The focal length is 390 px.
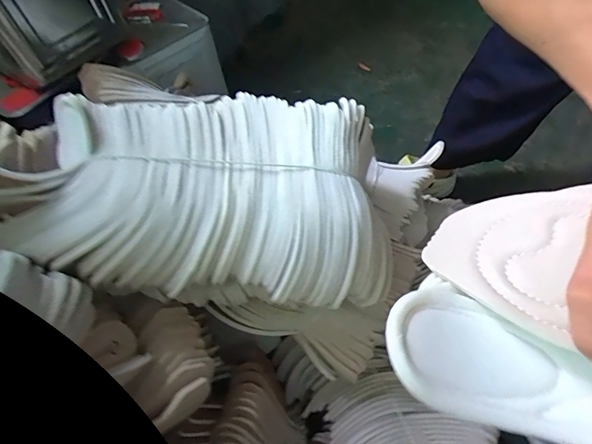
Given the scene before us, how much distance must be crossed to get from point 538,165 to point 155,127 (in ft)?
3.06

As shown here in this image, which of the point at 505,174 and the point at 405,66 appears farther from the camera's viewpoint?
the point at 405,66

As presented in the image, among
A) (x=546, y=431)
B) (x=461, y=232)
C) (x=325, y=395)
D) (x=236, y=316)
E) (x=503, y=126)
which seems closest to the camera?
(x=546, y=431)

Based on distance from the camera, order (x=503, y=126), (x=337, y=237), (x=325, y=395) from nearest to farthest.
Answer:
(x=337, y=237) → (x=325, y=395) → (x=503, y=126)

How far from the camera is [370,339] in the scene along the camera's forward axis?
0.52m

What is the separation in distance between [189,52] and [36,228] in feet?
2.31

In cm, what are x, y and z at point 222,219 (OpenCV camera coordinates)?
(-7.7, -0.2, 42.1)

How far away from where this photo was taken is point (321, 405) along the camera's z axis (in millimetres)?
577

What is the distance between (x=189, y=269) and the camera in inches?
16.31

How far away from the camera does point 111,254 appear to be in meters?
0.40

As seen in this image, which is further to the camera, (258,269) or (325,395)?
(325,395)

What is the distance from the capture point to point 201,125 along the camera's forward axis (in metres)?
0.47

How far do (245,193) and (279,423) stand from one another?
0.33 m

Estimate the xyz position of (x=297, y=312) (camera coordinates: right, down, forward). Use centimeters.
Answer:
(0.3, 11.7, 50.5)

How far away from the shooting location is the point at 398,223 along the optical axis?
0.58 m

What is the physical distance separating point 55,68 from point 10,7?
0.370 feet

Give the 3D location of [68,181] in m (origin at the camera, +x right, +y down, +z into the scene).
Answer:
(-0.240, -0.043, 0.433)

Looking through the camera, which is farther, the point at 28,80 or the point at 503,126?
the point at 28,80

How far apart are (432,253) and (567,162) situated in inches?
38.82

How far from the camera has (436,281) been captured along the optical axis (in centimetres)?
19.9

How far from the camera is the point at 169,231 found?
41.1 cm

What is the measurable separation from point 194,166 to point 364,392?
394mm

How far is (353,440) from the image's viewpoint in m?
0.51
